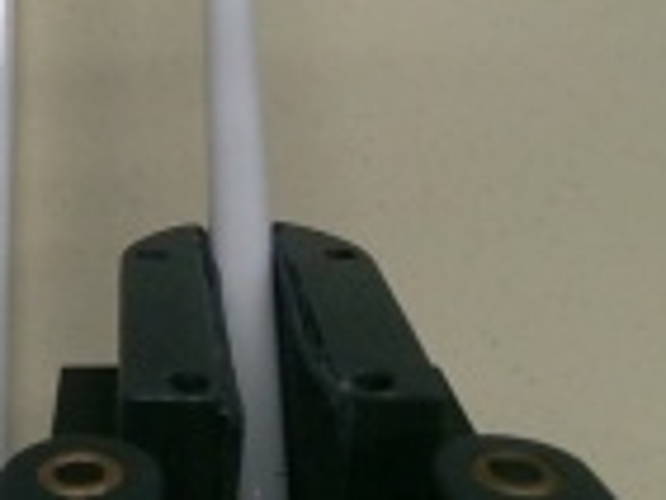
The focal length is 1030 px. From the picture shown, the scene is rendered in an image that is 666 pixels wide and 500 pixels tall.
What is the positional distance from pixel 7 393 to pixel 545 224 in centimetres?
7.7

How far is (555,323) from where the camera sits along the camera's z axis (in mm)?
139

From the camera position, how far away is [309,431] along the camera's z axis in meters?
0.082

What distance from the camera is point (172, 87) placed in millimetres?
145

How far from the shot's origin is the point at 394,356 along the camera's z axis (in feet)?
0.270

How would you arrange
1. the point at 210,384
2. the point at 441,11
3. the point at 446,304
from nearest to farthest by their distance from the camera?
the point at 210,384 < the point at 446,304 < the point at 441,11

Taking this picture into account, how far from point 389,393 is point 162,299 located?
0.073ft

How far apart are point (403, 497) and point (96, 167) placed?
2.87 inches

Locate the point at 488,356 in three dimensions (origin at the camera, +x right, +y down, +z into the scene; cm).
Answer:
(1.8, 1.3, 13.4)

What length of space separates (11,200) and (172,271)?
0.045m

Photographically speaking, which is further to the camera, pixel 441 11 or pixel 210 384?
pixel 441 11

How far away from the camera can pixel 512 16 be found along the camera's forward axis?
6.78 inches

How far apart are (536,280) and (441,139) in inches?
0.99

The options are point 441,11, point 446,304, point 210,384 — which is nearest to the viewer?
point 210,384

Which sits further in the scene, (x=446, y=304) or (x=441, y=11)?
(x=441, y=11)

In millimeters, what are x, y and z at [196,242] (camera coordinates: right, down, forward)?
(-13, -1, 98)

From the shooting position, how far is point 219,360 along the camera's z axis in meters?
0.080

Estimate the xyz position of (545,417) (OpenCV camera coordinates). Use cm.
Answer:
(2.5, 2.0, 13.1)

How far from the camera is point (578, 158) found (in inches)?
6.21

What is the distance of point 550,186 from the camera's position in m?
0.153

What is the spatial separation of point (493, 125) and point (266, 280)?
6.9cm

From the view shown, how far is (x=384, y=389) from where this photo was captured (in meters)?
0.079

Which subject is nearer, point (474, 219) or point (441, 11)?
point (474, 219)
